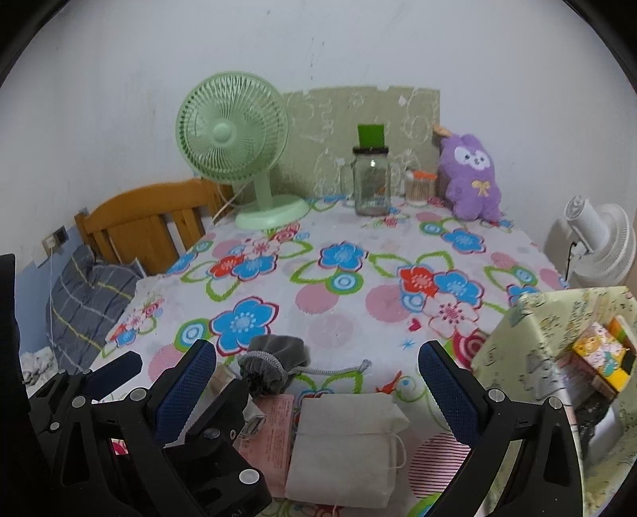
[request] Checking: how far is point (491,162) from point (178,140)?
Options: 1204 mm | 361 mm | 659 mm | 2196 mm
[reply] 659 mm
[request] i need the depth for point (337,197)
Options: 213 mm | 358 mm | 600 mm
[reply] 600 mm
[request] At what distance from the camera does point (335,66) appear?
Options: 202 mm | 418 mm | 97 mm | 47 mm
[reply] 418 mm
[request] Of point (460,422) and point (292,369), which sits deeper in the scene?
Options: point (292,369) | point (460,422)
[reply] point (292,369)
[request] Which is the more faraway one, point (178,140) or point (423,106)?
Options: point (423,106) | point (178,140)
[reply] point (423,106)
